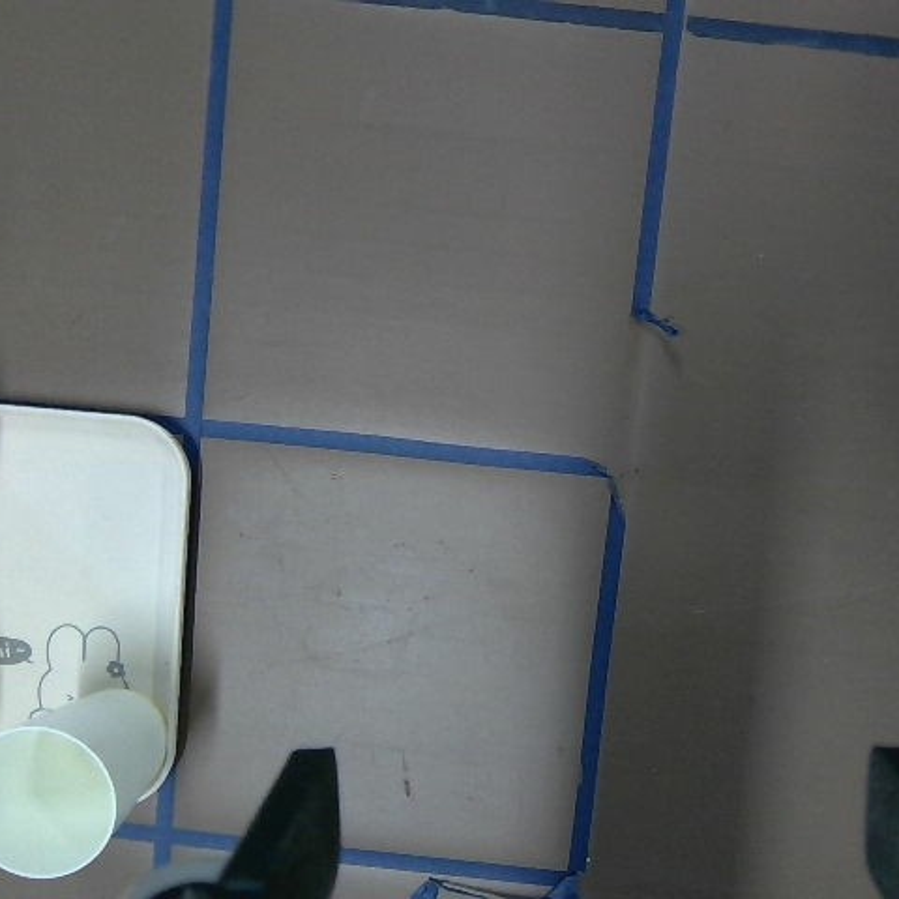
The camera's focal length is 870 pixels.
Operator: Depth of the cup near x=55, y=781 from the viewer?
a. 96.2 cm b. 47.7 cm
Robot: b. 47.7 cm
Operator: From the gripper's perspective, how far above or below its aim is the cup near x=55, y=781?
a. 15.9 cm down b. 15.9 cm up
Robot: a. 15.9 cm down
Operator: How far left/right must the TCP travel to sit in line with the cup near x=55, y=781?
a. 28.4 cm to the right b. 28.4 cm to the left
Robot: b. 28.4 cm to the left
